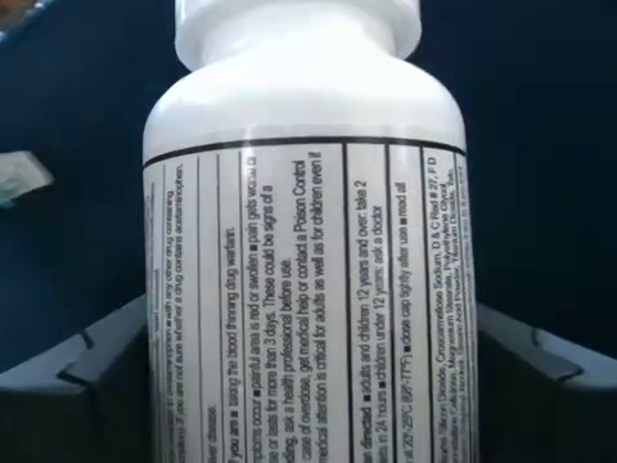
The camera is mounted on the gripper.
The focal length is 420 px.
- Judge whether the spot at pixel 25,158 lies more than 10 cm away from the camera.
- Yes
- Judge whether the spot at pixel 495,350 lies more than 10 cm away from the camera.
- No
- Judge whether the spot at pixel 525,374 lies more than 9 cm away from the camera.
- No
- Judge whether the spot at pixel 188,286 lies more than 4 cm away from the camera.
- Yes
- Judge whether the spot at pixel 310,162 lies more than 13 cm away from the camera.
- No
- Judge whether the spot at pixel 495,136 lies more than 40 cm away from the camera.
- No
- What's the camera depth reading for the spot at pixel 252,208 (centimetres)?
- The spot at pixel 252,208 sits about 6.1 cm away.
